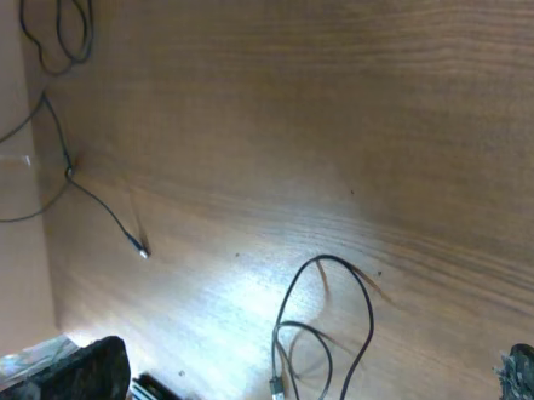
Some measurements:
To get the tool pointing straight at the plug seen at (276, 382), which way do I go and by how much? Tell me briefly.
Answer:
About 2.1 inches left and 11.6 inches down.
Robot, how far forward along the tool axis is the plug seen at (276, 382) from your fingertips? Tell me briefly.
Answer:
Roughly 10.4 inches.
